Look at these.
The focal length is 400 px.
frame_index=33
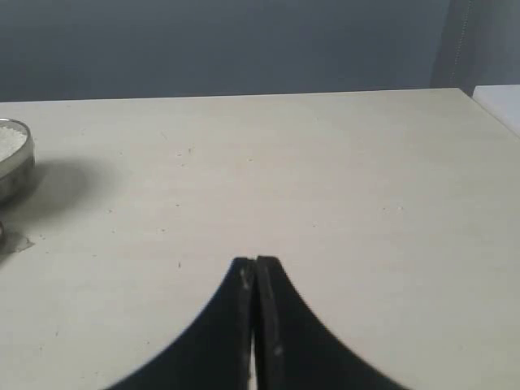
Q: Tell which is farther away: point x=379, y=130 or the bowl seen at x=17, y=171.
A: point x=379, y=130
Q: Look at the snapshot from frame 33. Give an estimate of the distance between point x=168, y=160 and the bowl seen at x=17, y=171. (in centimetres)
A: 16 centimetres
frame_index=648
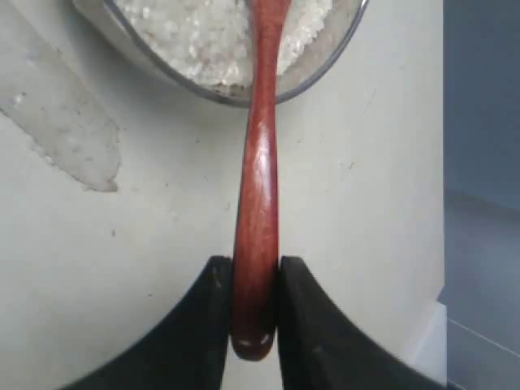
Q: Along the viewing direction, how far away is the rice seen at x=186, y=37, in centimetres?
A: 12 centimetres
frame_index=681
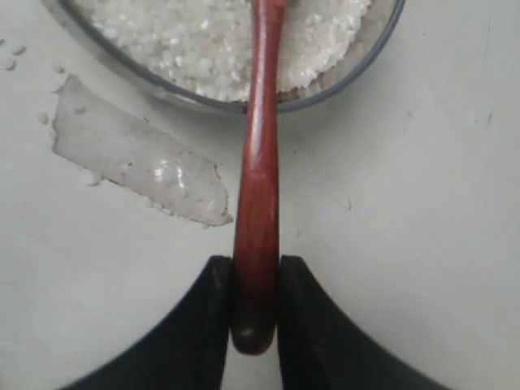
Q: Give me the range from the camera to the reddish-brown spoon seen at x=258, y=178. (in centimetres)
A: 11 centimetres
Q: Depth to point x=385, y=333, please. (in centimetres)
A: 26 centimetres
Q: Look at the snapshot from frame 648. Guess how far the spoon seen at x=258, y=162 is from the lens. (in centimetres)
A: 11 centimetres
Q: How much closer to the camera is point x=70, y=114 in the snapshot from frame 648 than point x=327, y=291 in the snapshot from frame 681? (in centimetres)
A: 7 centimetres
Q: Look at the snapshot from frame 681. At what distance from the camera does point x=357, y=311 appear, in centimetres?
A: 24 centimetres
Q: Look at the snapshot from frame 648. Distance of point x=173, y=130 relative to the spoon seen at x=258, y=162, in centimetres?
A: 9 centimetres
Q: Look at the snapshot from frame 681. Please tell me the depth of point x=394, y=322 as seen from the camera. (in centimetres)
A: 26 centimetres
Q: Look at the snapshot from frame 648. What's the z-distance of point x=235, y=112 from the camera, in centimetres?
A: 22 centimetres
